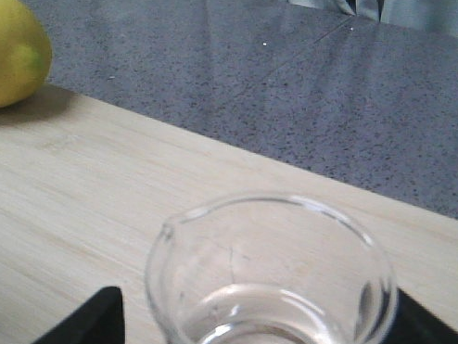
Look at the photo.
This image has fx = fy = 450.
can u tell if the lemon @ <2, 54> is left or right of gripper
left

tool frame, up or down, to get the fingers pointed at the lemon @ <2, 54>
Move up.

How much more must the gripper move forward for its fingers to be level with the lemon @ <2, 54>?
Around 137 millimeters to go.

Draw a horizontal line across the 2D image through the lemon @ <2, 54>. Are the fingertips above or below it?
The fingertips appear below the lemon @ <2, 54> in the 2D image.

